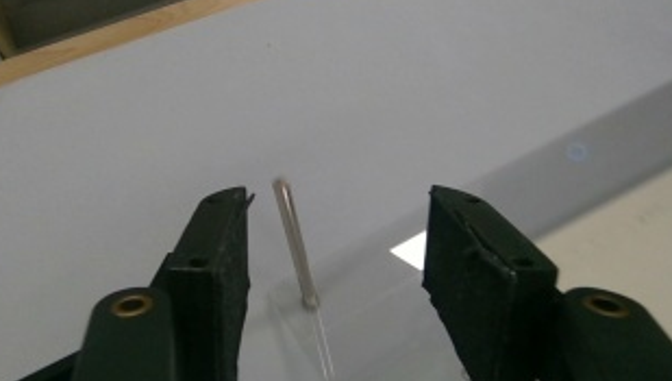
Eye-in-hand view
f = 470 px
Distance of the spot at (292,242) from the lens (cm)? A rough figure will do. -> 22 centimetres
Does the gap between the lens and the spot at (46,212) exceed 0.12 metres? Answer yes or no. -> yes
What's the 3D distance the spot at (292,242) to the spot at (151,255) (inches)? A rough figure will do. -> 3 inches
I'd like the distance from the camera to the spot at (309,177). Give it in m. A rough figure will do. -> 0.25 metres
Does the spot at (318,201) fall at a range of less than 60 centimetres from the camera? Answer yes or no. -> yes
